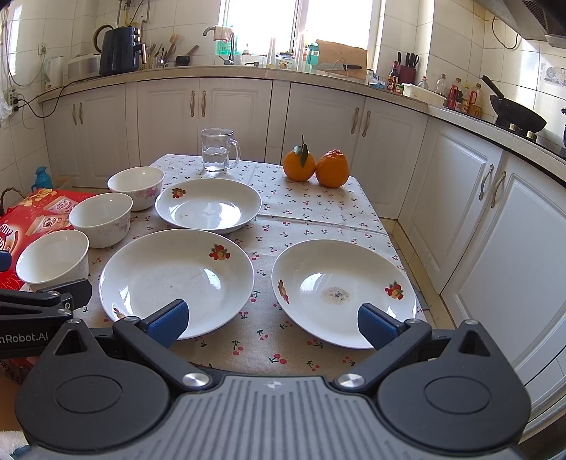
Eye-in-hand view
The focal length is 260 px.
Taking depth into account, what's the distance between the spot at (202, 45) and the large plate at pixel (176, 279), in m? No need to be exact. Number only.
1.8
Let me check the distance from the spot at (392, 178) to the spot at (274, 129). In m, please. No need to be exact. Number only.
0.7
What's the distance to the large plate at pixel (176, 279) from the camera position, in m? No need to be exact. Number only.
0.3
